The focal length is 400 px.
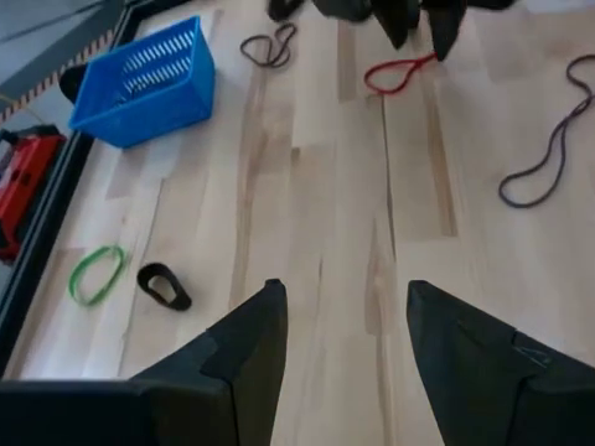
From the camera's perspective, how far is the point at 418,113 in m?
0.334

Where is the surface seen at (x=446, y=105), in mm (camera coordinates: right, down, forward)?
(123, -97, 327)

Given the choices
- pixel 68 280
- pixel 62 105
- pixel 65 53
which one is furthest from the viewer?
pixel 65 53

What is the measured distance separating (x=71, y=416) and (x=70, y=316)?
0.394 m

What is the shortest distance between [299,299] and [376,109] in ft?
0.593

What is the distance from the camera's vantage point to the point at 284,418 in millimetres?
257

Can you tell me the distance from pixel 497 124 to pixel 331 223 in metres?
0.148

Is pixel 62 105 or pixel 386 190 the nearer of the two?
pixel 386 190

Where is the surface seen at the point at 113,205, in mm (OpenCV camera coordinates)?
(-194, -19, 429)

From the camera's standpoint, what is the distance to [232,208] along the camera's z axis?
0.362m

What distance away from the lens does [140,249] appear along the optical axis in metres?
0.382

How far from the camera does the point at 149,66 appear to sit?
1.599 feet

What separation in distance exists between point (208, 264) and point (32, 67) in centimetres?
328.7

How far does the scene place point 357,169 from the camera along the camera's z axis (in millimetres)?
330

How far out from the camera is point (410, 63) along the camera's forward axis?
1.197 feet

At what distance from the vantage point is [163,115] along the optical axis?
42.5 centimetres

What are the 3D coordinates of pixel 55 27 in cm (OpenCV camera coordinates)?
(-181.3, -146.3, 305.9)

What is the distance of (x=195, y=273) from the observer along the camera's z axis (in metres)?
0.343

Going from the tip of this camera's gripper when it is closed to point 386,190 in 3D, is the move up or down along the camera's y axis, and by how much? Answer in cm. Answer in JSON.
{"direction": "up", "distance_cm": 4.6}

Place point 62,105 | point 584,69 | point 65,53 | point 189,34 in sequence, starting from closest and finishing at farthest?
1. point 584,69
2. point 189,34
3. point 62,105
4. point 65,53

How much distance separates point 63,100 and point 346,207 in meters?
2.689

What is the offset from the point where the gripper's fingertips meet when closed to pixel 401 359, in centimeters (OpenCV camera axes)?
(5.0, 6.5, 13.8)

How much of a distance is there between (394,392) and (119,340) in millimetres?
231

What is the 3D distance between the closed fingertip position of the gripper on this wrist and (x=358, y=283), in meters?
0.177

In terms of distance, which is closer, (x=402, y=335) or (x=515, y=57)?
(x=402, y=335)

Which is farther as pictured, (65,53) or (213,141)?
(65,53)

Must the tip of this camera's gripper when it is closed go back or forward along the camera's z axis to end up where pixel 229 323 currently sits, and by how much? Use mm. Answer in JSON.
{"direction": "back", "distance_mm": 31}
